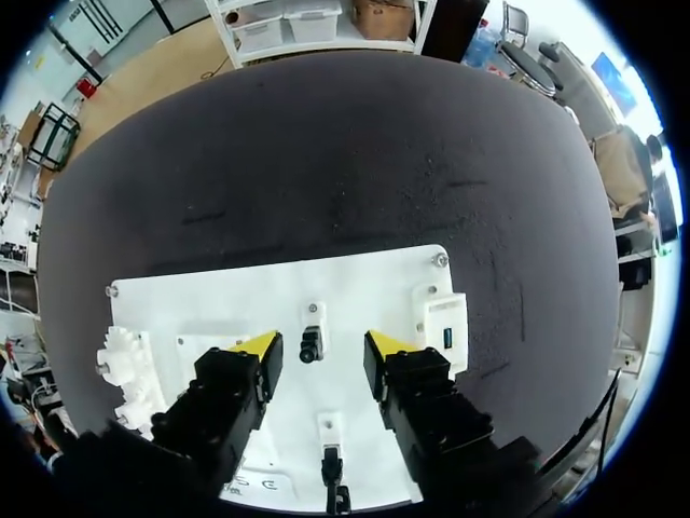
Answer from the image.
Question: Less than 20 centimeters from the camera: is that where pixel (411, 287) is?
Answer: yes

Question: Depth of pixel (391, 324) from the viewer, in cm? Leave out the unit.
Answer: 13.5

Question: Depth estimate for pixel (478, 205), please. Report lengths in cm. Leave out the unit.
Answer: 15.4

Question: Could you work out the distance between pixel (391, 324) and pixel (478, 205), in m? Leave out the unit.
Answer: 0.116

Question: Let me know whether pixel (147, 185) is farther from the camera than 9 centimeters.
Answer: yes

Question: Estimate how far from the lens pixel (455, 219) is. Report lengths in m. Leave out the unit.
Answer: 0.152

